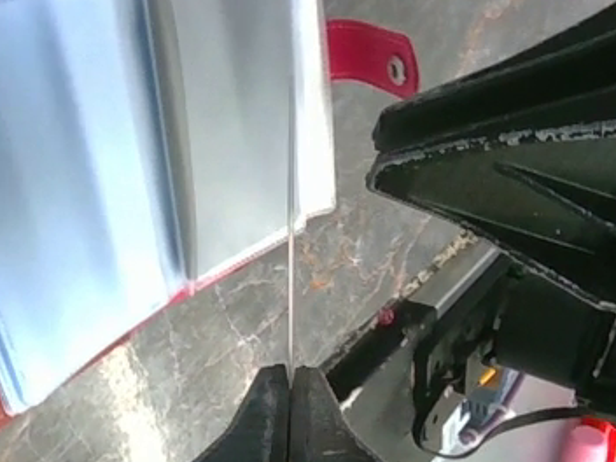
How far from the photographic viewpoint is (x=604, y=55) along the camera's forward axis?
204 mm

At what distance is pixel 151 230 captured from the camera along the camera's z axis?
0.212 metres

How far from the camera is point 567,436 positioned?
786 mm

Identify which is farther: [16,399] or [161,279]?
[161,279]

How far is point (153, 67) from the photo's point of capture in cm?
19.9

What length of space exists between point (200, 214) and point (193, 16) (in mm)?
55

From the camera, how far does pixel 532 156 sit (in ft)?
0.656

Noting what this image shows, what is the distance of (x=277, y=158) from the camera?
245 mm

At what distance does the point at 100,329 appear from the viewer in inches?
8.00

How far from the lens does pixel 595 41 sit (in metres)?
0.203

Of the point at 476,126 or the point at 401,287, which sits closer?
the point at 476,126

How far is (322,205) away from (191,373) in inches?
2.92

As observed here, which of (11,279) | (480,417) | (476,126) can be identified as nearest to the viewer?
(11,279)

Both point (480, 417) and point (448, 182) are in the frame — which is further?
point (480, 417)

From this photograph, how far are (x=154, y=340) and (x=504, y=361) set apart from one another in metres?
0.292

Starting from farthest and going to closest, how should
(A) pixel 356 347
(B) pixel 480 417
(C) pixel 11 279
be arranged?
(B) pixel 480 417, (A) pixel 356 347, (C) pixel 11 279

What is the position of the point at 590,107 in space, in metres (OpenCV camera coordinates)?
(0.069, -0.030, 0.188)

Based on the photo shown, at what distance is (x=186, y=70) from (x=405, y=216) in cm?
18.0

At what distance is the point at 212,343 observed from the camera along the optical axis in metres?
0.264

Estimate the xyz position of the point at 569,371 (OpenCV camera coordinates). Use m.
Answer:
(0.153, 0.083, 0.439)

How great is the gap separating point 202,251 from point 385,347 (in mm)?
177

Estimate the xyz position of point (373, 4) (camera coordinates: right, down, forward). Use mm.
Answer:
(25, -86, 297)

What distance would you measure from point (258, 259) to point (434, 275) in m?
0.159
